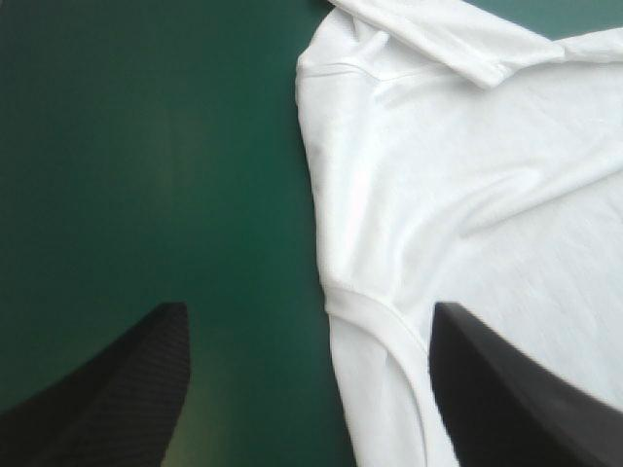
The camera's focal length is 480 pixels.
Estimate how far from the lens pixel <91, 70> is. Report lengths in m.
0.412 meters
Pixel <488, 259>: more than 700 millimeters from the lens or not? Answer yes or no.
no
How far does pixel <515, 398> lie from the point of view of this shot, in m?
0.077 meters
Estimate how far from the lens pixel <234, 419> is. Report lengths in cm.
29.7 centimeters
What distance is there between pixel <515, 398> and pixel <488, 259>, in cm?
26.0 centimeters
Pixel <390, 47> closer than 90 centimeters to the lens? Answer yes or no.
yes
